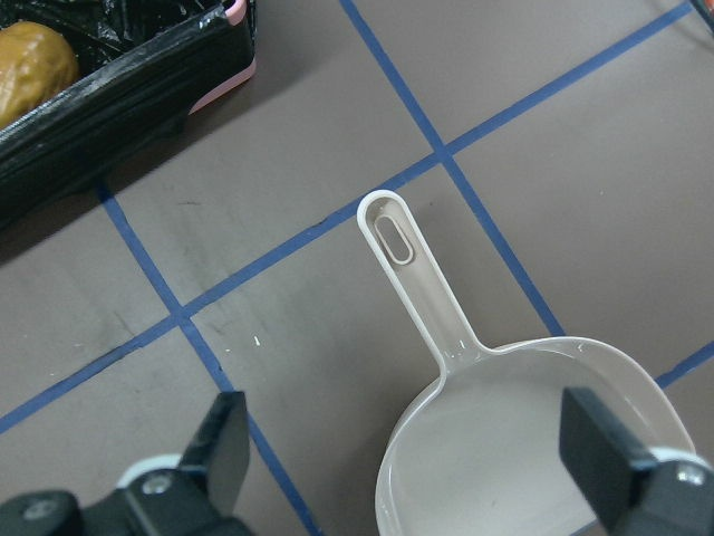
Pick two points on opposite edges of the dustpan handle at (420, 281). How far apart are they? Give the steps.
Physical size ≈ 14.9 cm
Endpoints: (371, 193), (467, 364)
Apparent size = sqrt((467 - 371)^2 + (364 - 193)^2) = 196 px
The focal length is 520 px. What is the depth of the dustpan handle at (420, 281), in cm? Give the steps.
Depth = focal length * physical size / apparent size = 520 * 14.9 / 196 = 39.5 cm
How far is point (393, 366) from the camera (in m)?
0.397
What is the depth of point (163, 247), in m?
0.400
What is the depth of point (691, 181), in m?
0.408
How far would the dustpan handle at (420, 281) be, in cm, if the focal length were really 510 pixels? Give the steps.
Depth = focal length * physical size / apparent size = 510 * 14.9 / 196 = 38.8 cm
